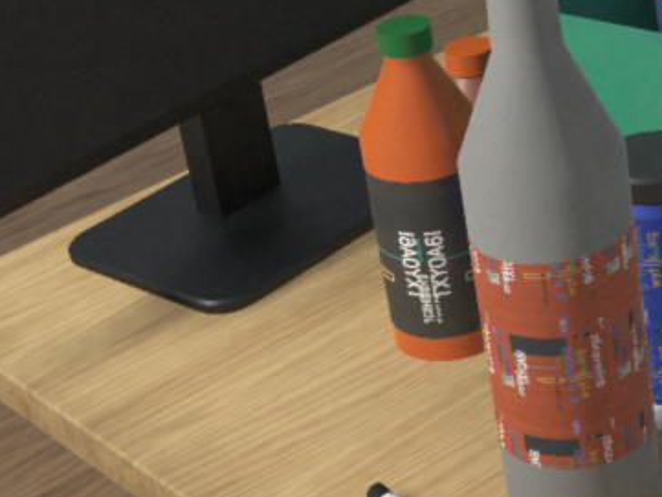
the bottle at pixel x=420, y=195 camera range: 39.3 in.
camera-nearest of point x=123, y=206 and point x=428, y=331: Point x=428, y=331.
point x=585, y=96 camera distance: 31.8 in.
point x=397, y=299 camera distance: 41.1 in.
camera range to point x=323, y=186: 49.2 in.
